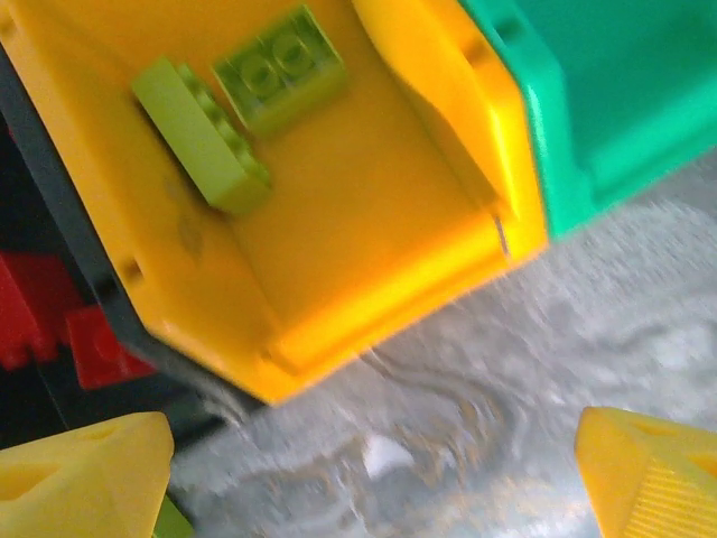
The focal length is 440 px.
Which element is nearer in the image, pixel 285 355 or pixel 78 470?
pixel 78 470

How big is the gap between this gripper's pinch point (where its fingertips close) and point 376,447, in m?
0.111

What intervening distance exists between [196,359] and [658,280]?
18.2cm

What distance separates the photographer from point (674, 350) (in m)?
0.179

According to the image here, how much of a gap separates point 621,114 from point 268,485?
20.8cm

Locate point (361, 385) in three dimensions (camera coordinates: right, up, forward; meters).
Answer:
(-0.001, -0.051, 0.197)

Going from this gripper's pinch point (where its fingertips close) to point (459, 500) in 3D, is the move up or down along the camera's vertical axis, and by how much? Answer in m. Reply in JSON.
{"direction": "down", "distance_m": 0.065}

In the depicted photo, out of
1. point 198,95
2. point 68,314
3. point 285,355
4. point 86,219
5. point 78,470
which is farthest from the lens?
point 68,314

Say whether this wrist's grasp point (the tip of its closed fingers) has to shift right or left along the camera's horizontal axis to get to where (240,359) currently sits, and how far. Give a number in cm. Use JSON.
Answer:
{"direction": "left", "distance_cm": 4.3}

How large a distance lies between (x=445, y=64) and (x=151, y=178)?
0.346 ft

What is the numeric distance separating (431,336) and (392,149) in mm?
84

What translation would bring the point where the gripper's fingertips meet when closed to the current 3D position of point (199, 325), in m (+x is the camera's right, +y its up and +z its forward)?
(-0.051, 0.018, 0.040)

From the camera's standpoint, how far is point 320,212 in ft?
0.648

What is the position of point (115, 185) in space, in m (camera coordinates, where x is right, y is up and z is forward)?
(-0.075, 0.025, 0.131)

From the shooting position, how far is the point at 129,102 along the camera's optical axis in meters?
0.171

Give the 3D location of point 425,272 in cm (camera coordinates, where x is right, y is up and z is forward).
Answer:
(2.1, -0.1, 15.4)

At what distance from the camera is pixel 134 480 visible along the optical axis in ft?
0.265

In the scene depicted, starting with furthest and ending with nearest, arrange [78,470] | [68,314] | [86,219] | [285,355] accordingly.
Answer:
[68,314], [285,355], [86,219], [78,470]

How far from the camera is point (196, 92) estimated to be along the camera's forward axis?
0.584 feet

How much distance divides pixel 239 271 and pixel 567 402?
0.149 m

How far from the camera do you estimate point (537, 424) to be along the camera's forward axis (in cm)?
18.6

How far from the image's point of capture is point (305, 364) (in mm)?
161

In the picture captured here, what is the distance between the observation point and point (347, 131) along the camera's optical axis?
0.648 ft

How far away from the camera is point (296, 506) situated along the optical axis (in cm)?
19.9

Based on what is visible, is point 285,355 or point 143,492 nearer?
point 143,492

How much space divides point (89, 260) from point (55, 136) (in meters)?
0.039

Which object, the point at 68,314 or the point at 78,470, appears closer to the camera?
the point at 78,470
